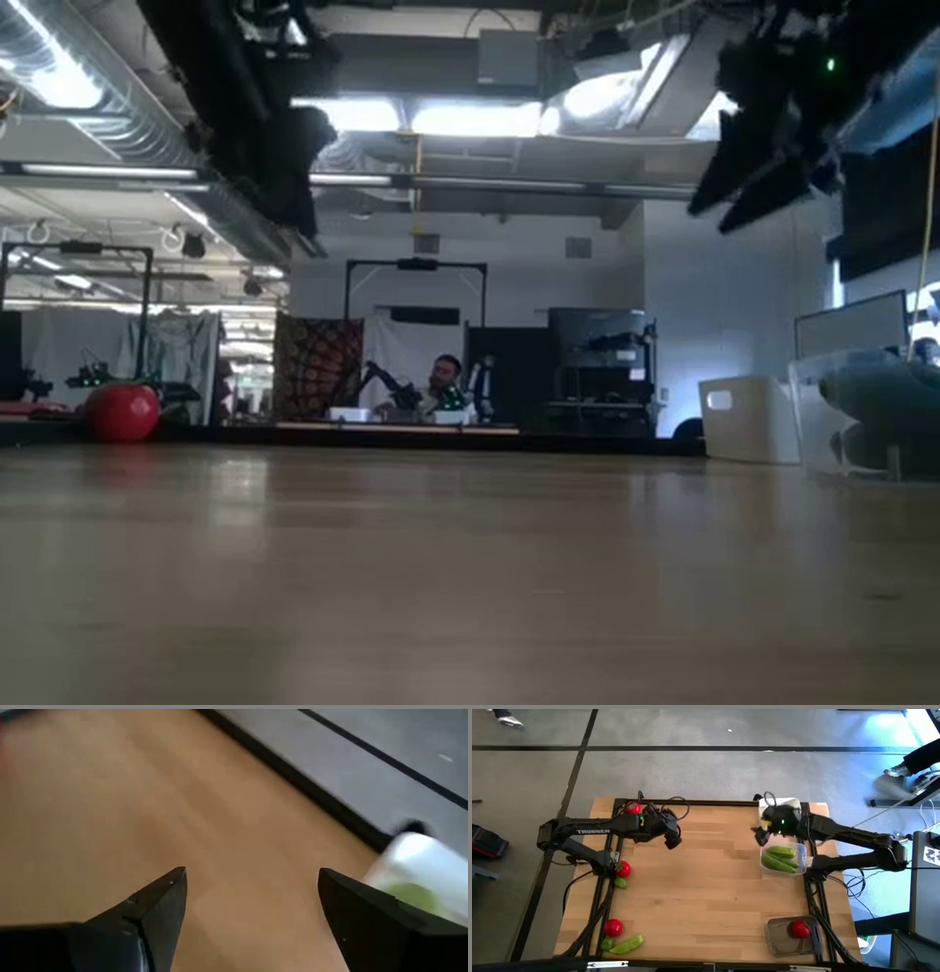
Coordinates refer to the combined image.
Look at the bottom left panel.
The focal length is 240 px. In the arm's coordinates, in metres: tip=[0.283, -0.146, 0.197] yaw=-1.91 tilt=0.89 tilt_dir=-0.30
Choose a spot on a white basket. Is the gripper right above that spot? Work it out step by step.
White basket: at (417, 873)
Spot straight below the gripper: (250, 940)
Offset right in the picture ≈ 0.184 m
Offset up in the picture ≈ 0.060 m
Picture right, in the arm's axes = (cos(yaw), sin(yaw)) = (cos(-1.91), sin(-1.91)) = (-0.333, -0.943)
Picture up, in the arm's axes = (-sin(yaw), cos(yaw)) = (0.943, -0.333)
Move = offset right × picture right + offset up × picture up = 0.184 × (-0.333, -0.943) + 0.060 × (0.943, -0.333) = (-0.005, -0.193) m
Target = tip + move = (0.283, -0.146) + (-0.005, -0.193) = (0.278, -0.339) m
Length of the move = √((-0.005)² + (-0.193)²) = 0.193 m
Lined up (within 0.02 m)? 0.193 ≥ 0.02, so no
